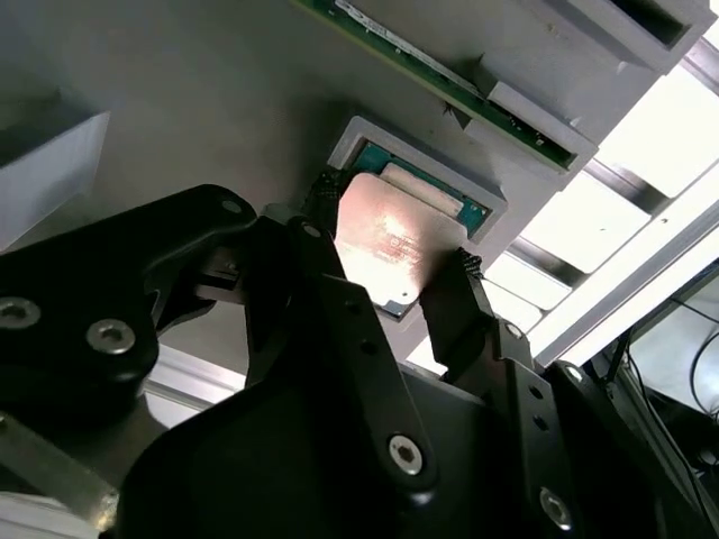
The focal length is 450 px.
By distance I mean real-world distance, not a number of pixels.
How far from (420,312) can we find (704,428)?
5.965 ft

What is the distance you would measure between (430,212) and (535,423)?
7.3 centimetres

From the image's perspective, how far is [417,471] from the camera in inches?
2.42

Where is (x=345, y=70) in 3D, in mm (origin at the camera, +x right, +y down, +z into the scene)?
(-4, -58, 131)

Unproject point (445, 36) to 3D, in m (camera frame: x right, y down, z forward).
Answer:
(0.025, -0.065, 0.125)

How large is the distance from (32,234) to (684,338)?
138.6cm

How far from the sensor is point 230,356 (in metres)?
0.204

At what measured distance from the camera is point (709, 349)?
116.0cm

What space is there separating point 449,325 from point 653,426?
1118 mm

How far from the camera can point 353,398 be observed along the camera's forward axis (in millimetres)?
67

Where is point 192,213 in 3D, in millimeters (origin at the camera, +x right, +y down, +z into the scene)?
(-36, -12, 96)

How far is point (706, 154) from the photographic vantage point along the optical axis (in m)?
0.150

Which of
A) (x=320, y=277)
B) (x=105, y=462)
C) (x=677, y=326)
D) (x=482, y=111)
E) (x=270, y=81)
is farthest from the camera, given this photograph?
(x=677, y=326)

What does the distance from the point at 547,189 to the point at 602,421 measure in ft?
0.271

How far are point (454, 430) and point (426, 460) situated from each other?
0.018 meters

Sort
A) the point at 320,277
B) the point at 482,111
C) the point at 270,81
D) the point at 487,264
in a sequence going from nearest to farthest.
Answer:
the point at 320,277, the point at 482,111, the point at 270,81, the point at 487,264

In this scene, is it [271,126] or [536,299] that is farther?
[536,299]

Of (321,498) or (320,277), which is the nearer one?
(321,498)

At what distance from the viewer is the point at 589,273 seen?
181mm

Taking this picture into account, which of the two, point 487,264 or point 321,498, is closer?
point 321,498

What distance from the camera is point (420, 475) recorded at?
2.38 inches

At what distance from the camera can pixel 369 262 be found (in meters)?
0.149

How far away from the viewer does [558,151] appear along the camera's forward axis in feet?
0.402
